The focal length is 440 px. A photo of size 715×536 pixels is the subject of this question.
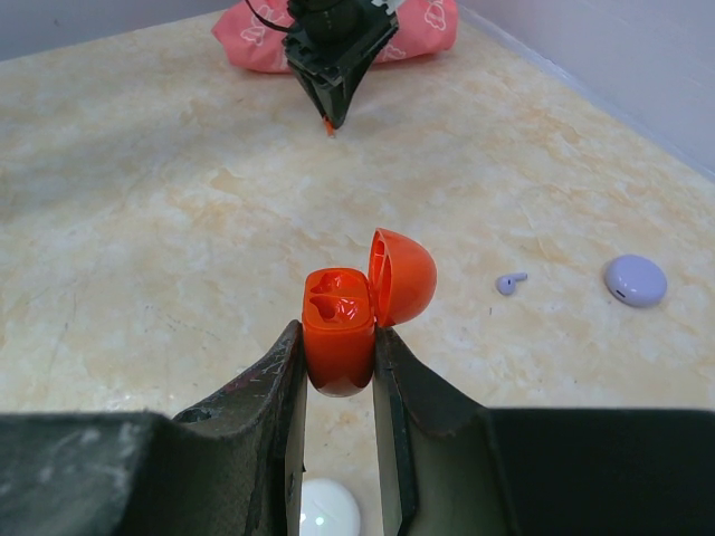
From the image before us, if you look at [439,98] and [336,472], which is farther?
[439,98]

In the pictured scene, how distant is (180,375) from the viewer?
31.8 cm

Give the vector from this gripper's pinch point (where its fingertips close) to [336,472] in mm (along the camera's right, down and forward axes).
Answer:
(-10, 113, 139)

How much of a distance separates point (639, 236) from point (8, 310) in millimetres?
565

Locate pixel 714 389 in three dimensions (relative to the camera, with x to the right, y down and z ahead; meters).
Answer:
(0.282, 0.093, 0.342)

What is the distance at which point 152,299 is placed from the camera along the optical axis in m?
0.35

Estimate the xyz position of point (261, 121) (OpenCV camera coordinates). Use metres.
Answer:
(-0.107, -0.169, 0.491)

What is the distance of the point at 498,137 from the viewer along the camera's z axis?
506 millimetres

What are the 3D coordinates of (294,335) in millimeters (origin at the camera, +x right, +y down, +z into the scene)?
(-18, 19, 128)

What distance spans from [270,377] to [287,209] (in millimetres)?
337

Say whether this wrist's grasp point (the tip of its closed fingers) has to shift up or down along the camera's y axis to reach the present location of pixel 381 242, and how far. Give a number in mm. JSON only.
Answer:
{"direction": "up", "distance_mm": 29}

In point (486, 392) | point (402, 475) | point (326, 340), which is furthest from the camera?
point (486, 392)

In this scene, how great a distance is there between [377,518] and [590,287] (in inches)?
10.60

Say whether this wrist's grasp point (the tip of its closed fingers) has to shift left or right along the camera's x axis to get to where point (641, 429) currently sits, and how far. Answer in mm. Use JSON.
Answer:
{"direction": "right", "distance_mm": 25}

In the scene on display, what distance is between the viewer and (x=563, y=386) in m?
0.34

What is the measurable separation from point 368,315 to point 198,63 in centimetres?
54.9

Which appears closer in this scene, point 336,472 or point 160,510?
point 160,510

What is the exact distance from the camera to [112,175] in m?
0.43

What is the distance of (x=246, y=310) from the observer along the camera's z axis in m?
0.35

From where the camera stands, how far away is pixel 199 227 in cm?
39.8

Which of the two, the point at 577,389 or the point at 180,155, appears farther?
the point at 180,155

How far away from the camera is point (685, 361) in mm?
355

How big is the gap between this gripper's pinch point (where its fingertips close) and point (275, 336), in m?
0.20

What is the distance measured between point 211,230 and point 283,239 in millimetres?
66

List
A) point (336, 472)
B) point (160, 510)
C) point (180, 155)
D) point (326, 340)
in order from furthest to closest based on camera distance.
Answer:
point (180, 155)
point (336, 472)
point (326, 340)
point (160, 510)

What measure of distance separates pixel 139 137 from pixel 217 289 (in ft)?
0.72

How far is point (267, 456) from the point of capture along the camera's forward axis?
6.8 centimetres
